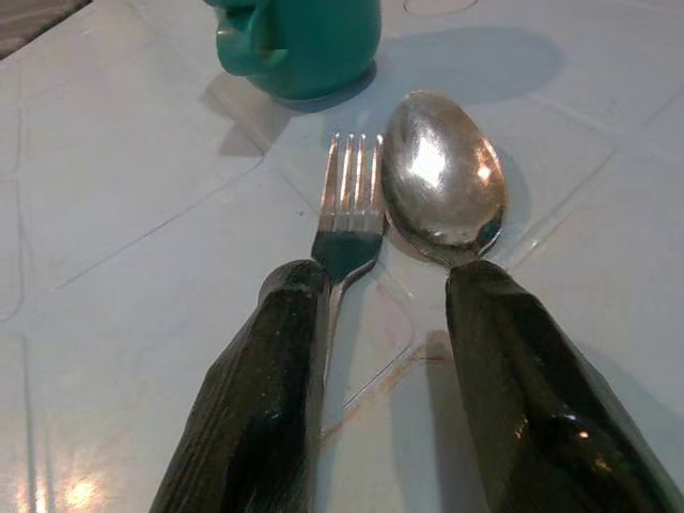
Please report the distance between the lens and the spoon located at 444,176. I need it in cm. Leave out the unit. 12.8
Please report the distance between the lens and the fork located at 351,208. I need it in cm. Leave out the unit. 14.5
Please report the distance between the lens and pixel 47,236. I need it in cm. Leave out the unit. 16.9
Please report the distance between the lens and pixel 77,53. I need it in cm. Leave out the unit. 31.4
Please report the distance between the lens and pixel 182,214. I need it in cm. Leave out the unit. 16.5
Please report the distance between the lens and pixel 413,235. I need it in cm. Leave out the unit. 12.9
